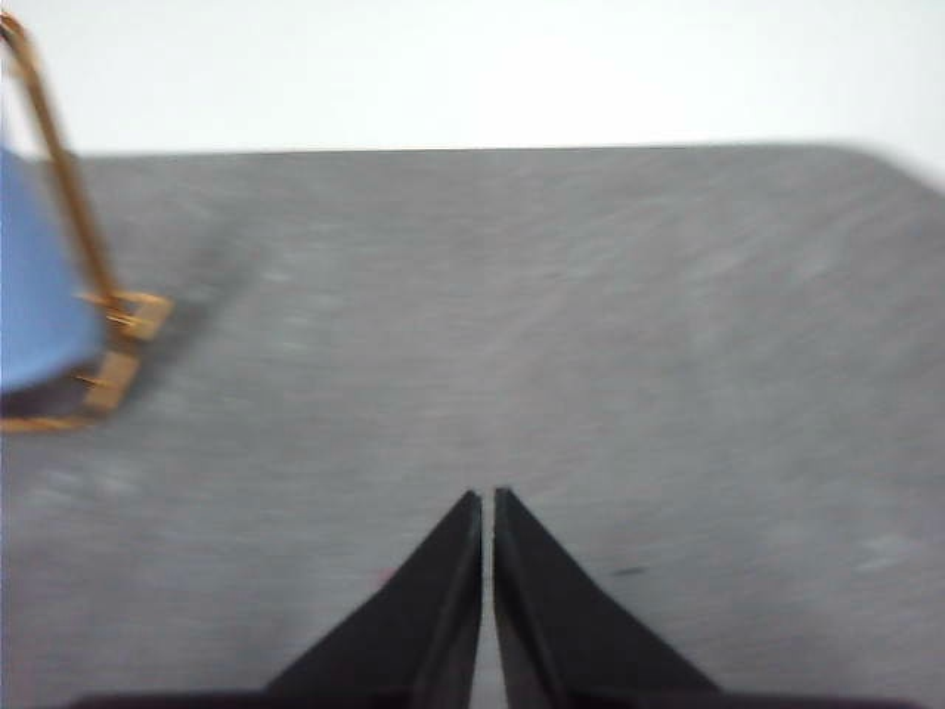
What's the distance between the gripper's fingertips and the blue cup at pixel x=31, y=281? No need to be exact.
~259 mm.
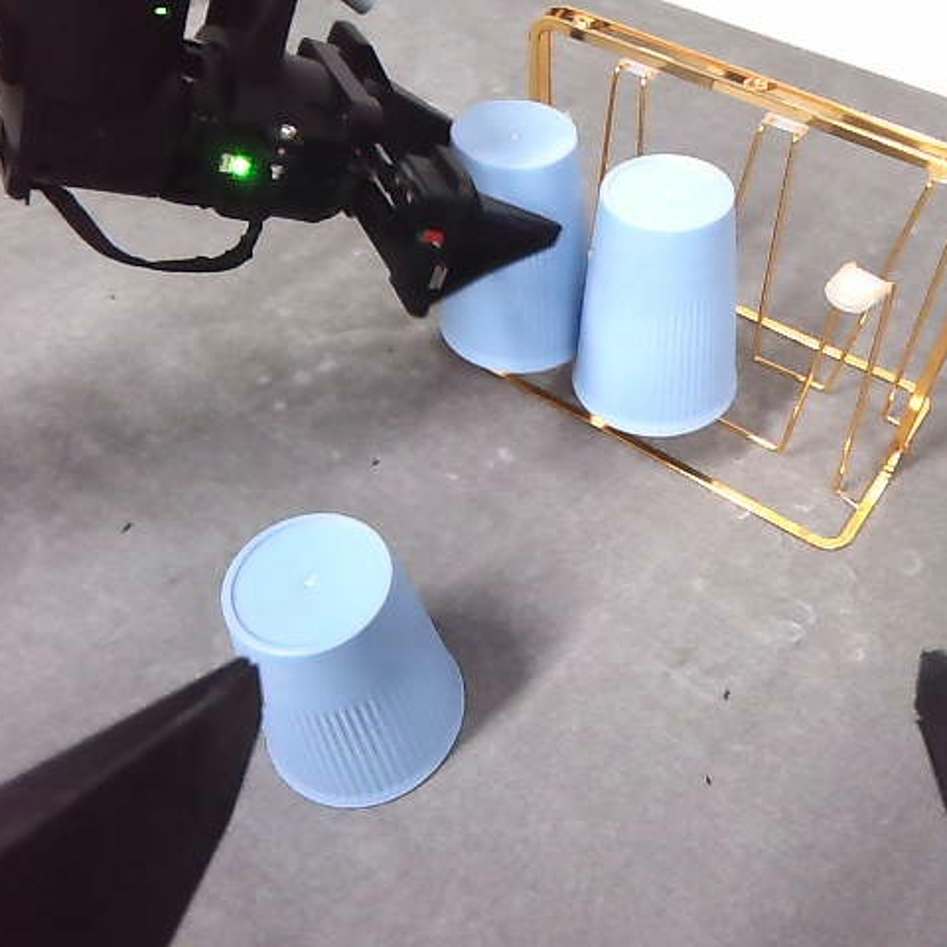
What's the distance between the gripper's fingertips and the desk cup? No need to be exact.
~195 mm.
